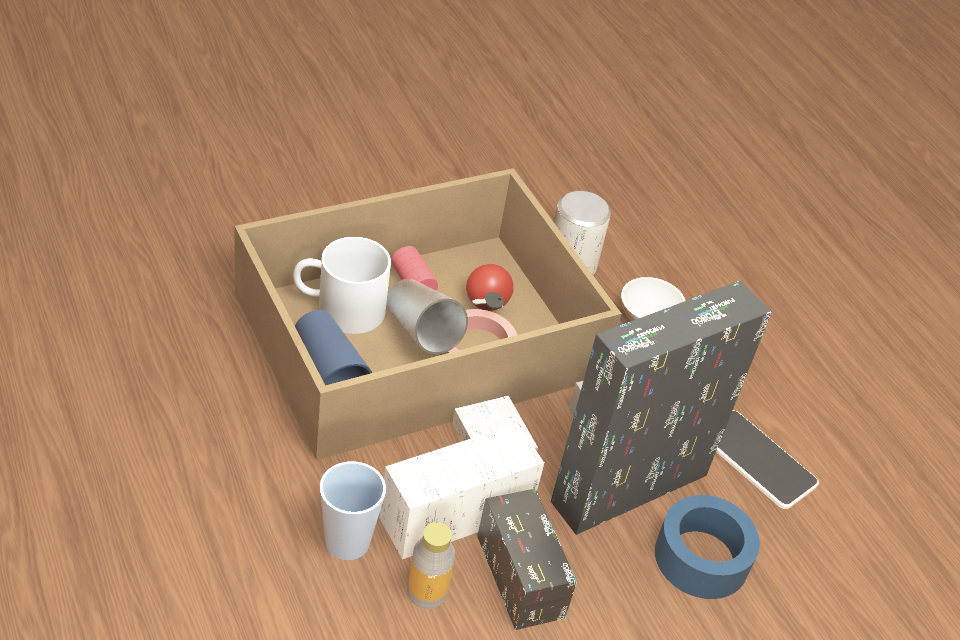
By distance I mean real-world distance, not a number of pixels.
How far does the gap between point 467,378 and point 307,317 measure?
22.1 cm

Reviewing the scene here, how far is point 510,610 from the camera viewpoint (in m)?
1.44

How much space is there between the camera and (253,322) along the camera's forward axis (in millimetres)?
1692

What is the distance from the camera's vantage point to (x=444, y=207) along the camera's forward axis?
1799 mm

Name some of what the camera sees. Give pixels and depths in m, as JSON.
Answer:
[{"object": "mug", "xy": [349, 297], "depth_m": 1.674}, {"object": "cup", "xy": [330, 348], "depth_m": 1.603}]

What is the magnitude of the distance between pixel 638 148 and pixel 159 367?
860 mm

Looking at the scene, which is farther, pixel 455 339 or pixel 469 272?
pixel 469 272

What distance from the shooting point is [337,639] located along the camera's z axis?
1403 mm

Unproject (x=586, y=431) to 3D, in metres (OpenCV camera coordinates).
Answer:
(0.117, 0.123, 1.446)

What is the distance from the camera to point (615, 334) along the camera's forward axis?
1.37 meters

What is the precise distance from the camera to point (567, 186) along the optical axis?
200.2 cm

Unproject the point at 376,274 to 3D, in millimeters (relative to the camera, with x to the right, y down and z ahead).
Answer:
(-137, -60, 1747)

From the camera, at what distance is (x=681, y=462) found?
5.128 feet

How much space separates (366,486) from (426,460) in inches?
2.85

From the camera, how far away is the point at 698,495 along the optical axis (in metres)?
1.54

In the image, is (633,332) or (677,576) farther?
(677,576)

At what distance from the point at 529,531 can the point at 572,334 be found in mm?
287

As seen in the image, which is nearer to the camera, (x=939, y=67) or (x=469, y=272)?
(x=469, y=272)
